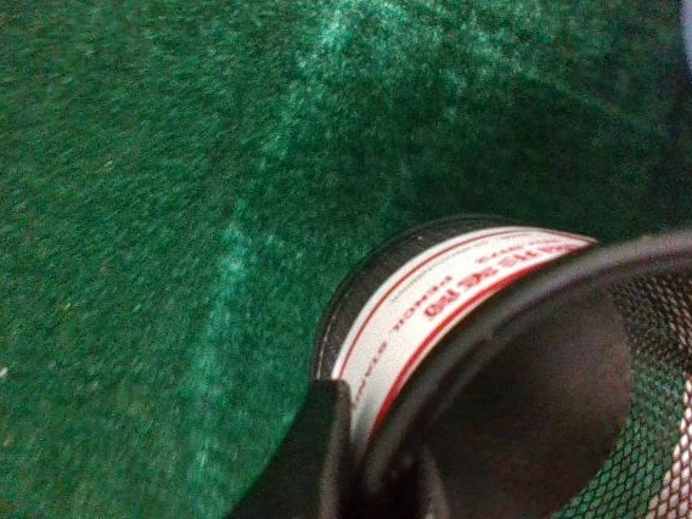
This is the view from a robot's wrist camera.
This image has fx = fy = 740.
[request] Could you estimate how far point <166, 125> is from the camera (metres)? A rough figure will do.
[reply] 0.22
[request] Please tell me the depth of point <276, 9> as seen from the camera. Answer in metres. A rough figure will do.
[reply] 0.22
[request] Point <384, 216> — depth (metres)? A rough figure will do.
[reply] 0.22
